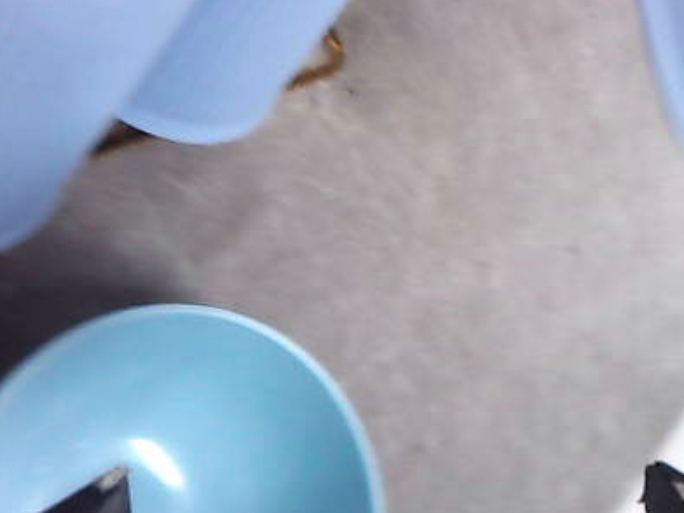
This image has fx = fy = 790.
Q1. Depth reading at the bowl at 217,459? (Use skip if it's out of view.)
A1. ~25.3 centimetres

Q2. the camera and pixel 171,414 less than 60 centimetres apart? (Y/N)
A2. Y

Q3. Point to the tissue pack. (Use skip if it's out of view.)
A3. skip

